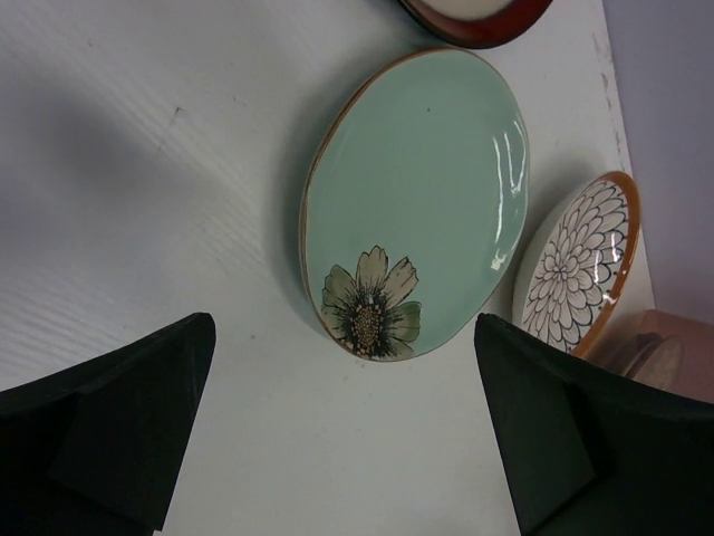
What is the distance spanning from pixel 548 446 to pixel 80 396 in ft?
0.30

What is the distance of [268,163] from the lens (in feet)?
0.70

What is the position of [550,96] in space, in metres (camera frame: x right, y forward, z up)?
(0.150, 0.339, 0.140)

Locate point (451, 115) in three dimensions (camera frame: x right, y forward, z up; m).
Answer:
(0.057, 0.269, 0.098)

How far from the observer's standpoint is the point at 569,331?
464mm

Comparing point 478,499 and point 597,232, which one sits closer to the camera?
point 597,232

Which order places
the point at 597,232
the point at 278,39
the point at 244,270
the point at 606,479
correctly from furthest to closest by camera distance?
the point at 597,232 > the point at 244,270 > the point at 278,39 > the point at 606,479

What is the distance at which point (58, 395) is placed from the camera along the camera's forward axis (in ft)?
0.25

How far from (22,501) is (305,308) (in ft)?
0.63

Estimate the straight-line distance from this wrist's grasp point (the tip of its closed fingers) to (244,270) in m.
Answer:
0.10

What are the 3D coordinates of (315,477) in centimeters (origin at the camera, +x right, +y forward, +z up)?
(-3.2, 31.1, -14.6)

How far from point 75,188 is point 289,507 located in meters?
0.25

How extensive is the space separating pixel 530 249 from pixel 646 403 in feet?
1.02

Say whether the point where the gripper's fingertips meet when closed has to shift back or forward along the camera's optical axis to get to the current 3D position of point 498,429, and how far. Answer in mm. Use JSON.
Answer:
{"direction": "back", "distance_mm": 27}

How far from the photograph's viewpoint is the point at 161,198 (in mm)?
190

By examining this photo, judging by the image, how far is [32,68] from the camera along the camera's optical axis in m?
0.15

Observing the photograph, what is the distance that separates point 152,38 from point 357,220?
0.13m

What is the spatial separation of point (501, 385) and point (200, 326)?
0.09m

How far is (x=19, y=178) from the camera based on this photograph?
0.519 feet

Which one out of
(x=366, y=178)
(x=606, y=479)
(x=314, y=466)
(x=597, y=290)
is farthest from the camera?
(x=597, y=290)

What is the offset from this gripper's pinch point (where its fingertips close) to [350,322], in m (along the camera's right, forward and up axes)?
(0.000, 0.120, -0.013)

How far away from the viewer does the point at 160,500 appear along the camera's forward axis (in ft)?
0.36

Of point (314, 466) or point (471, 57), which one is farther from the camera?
point (314, 466)

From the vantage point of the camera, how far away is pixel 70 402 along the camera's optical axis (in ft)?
0.25

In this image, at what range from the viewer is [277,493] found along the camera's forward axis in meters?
0.29

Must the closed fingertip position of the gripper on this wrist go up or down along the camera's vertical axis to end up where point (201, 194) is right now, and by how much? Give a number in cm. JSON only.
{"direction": "up", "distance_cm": 5.3}

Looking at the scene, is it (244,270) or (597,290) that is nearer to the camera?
(244,270)
